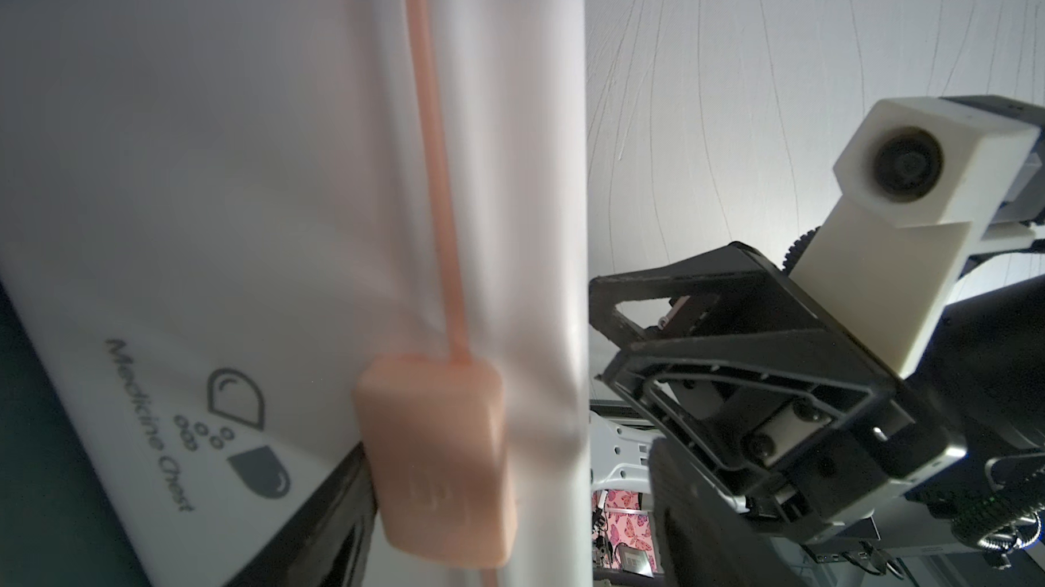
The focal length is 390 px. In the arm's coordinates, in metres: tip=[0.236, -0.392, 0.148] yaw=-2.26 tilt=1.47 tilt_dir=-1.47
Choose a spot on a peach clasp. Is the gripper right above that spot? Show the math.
Peach clasp: at (439, 449)
Going straight down, the gripper lands at: (196, 456)
Error right in the picture ≈ -0.022 m, after correcting for the viewing angle (in raw pixels, the point is right of the landing spot)
Error up in the picture ≈ 0.006 m
Picture right, in the arm's axes = (cos(yaw), sin(yaw)) = (cos(-2.26), sin(-2.26)) = (-0.636, -0.772)
Picture up, in the arm's axes = (-sin(yaw), cos(yaw)) = (0.772, -0.636)
Move = error right * picture right + error up * picture up = -0.022 * (-0.636, -0.772) + 0.006 * (0.772, -0.636) = (0.019, 0.013) m
Target = tip + move = (0.236, -0.392) + (0.019, 0.013) = (0.255, -0.379) m
Distance to move = sqrt(0.019^2 + 0.013^2) = 0.023 m
Lined up (within 0.02 m)? 0.023 >= 0.02, so no
